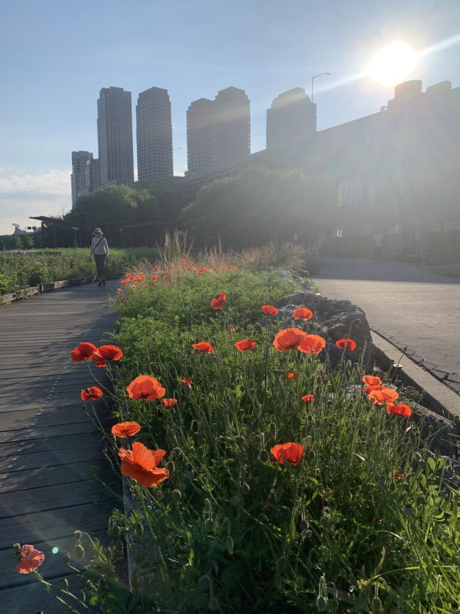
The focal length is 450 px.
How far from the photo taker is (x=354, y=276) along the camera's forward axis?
15.4 meters

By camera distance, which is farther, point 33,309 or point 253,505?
point 33,309

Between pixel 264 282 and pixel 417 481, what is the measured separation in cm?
559

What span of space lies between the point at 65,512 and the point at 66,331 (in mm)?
4587

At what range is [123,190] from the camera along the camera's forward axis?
55094mm

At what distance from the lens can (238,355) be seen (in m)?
2.82

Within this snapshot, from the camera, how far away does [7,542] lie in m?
1.94

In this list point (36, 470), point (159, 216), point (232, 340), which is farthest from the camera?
point (159, 216)

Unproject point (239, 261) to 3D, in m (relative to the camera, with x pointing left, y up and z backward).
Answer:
(-0.25, 1.16, -11.50)

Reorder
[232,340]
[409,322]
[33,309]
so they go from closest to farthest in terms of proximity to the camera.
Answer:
1. [232,340]
2. [409,322]
3. [33,309]

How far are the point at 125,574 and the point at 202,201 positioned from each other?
29580 mm

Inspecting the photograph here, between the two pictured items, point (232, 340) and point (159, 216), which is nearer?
point (232, 340)

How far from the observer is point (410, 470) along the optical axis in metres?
1.49

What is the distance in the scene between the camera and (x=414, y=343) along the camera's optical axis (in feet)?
16.4

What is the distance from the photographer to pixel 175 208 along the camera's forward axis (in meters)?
57.0

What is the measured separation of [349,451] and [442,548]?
16.3 inches

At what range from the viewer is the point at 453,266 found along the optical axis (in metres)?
21.7

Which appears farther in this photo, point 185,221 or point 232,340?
point 185,221

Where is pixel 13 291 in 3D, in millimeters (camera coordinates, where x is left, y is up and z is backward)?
(4889, 345, -10133)

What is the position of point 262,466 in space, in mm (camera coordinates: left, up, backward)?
(-113, -560, -1579)

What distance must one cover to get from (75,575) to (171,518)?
60 cm

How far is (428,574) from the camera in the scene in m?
1.08

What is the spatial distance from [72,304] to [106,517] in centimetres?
796
